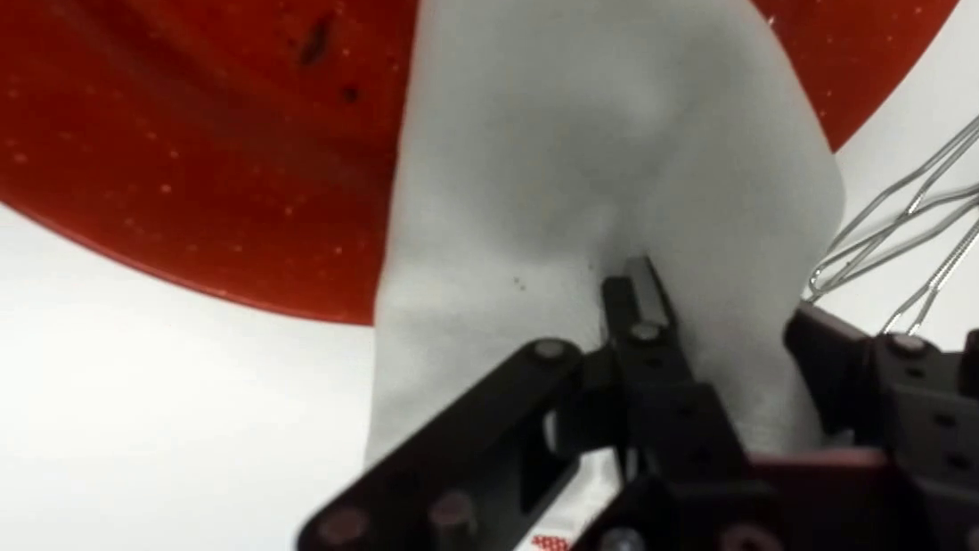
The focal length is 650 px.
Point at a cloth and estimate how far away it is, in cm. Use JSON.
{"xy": [579, 114], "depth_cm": 15.6}
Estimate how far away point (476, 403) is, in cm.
10.4
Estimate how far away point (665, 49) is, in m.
0.150
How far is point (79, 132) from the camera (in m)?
0.133
